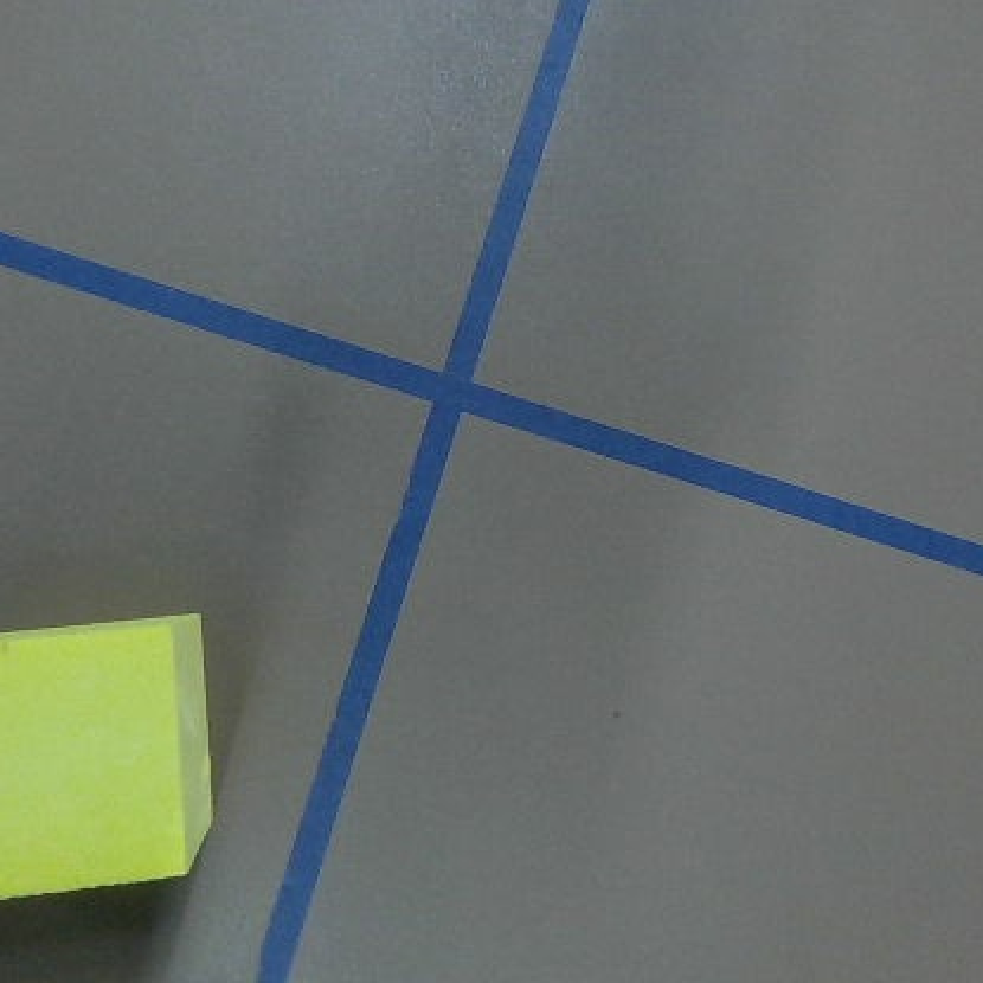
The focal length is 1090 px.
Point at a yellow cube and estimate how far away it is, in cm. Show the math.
Pixel: (65, 733)
Edge pixels: (56, 628), (78, 885)
Apparent size = √((78 − 56)² + (885 − 628)²) = 258 px
True size ≈ 6.2 cm
Depth = focal length × true size / apparent size = 1090 × 6.2 / 258 = 26.2 cm
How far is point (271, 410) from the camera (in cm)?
34.7
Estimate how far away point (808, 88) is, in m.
0.39
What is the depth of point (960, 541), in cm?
37.1
